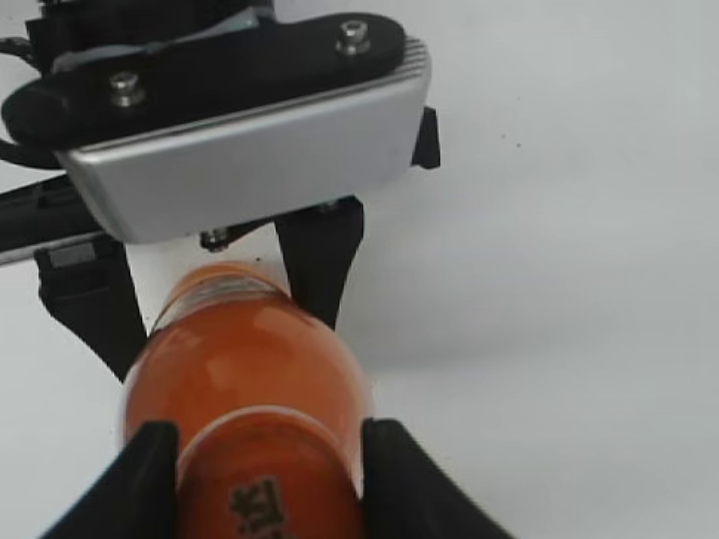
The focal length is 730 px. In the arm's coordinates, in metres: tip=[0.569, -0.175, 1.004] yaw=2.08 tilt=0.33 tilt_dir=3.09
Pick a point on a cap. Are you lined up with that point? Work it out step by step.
Cap: at (269, 519)
Where the gripper would land: (272, 480)
Offset right in the image ≈ -0.003 m
Offset up in the image ≈ -0.002 m
Image right, in the arm's axes = (cos(yaw), sin(yaw)) = (cos(2.08), sin(2.08)) = (-0.487, 0.873)
Image up, in the arm's axes = (-sin(yaw), cos(yaw)) = (-0.873, -0.487)
Move = offset right × image right + offset up × image up = -0.003 × (-0.487, 0.873) + (-0.002) × (-0.873, -0.487) = (0.003, -0.002) m
Goal = tip + move = (0.569, -0.175) + (0.003, -0.002) = (0.572, -0.177) m
Length of the move = √(0.003² + (-0.002)²) = 0.004 m
Lined up (within 0.02 m)? 0.004 < 0.02, so yes
